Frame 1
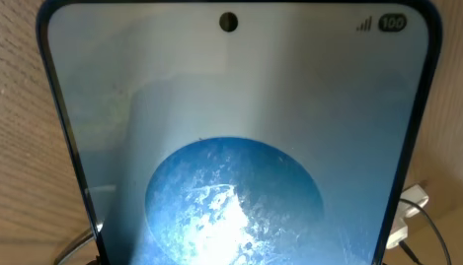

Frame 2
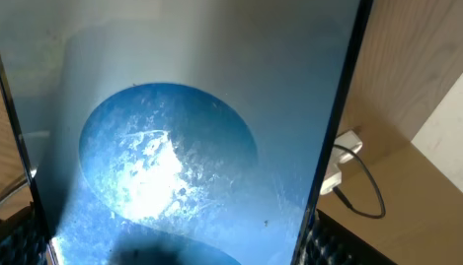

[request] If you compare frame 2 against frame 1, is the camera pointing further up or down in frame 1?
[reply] up
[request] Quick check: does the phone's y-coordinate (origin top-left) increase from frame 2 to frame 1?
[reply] yes
